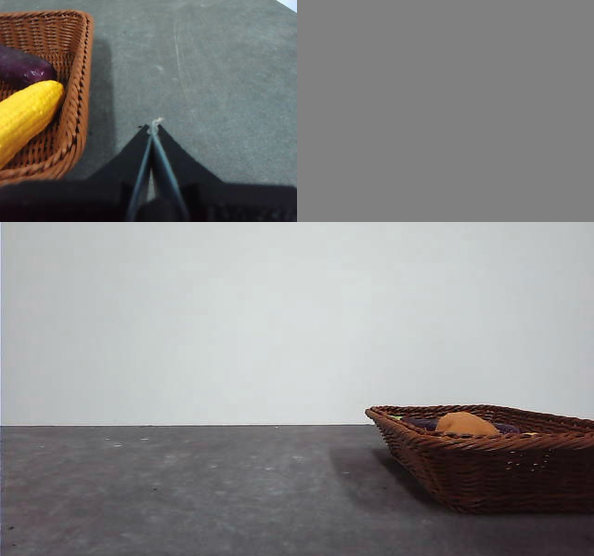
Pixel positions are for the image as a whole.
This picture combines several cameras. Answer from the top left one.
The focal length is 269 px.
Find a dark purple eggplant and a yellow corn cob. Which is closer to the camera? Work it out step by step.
Dark purple eggplant: at (10, 62), depth ≈ 29.9 cm
Yellow corn cob: at (10, 123), depth ≈ 22.5 cm
Depths: 22.5 < 29.9
Closer to the camera: yellow corn cob
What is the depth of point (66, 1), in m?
0.609
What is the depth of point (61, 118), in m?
0.262
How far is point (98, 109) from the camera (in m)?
0.314
